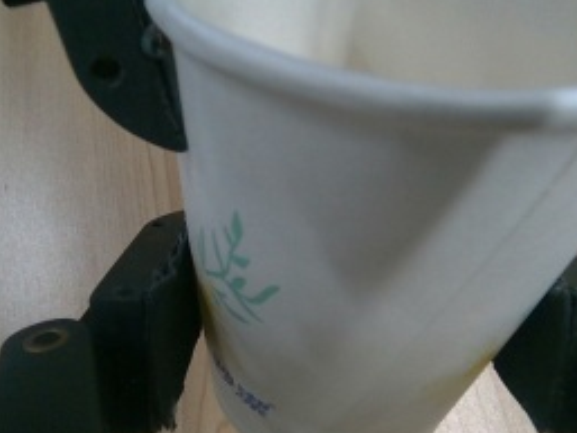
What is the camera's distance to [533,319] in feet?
0.24

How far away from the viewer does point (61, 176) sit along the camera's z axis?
189 mm

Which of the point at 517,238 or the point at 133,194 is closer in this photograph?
the point at 517,238

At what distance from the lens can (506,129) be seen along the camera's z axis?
3.7 centimetres

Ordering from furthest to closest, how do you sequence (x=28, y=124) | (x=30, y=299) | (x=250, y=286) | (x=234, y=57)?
(x=28, y=124), (x=30, y=299), (x=250, y=286), (x=234, y=57)

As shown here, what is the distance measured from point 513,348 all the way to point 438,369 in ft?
0.08

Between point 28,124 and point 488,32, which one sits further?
point 28,124

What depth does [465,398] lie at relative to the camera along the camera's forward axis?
17.0 centimetres

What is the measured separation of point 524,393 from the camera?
75 mm

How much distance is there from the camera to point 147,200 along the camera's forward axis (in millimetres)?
187

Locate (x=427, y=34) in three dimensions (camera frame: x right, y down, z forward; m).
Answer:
(0.024, -0.031, 0.084)

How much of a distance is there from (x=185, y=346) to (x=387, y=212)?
4.9 cm

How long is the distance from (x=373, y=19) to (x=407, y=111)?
5.9 cm

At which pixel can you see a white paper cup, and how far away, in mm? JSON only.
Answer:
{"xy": [400, 241], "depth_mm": 47}

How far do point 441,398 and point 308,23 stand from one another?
0.223 ft

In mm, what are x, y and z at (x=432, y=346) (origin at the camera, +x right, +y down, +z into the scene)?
(18, 16, 60)

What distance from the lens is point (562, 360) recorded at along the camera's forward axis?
0.218ft

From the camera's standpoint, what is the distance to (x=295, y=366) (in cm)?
6.6
